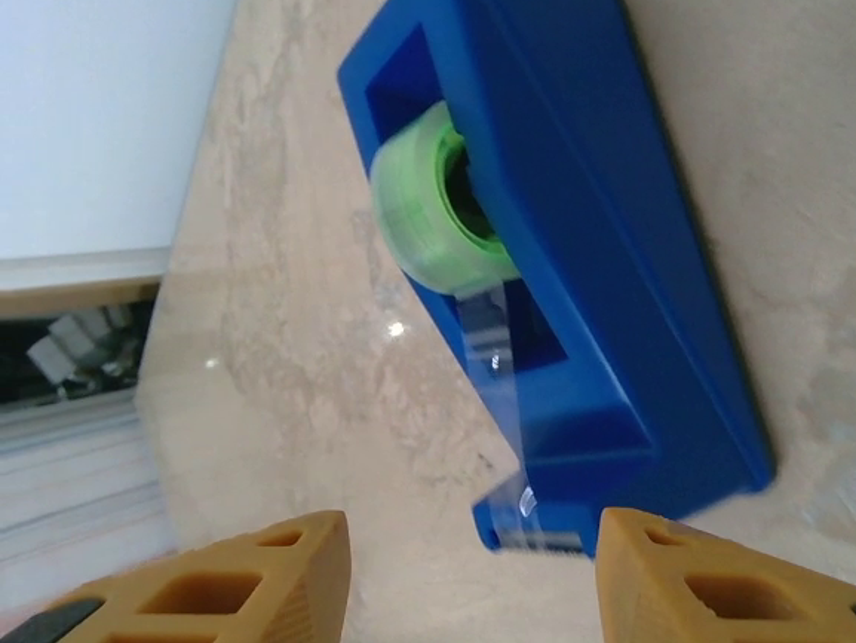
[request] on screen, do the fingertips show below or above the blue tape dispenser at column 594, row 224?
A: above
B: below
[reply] B
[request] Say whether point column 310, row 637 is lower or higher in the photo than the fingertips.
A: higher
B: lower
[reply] B
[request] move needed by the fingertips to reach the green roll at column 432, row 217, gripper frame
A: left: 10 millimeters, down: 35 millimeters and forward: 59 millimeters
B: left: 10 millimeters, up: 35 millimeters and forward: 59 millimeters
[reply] B
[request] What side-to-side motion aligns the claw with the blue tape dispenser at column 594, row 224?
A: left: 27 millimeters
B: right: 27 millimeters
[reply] B
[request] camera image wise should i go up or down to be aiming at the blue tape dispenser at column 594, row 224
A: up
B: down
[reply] A
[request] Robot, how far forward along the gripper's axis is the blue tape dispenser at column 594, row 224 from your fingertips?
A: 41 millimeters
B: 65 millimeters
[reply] B
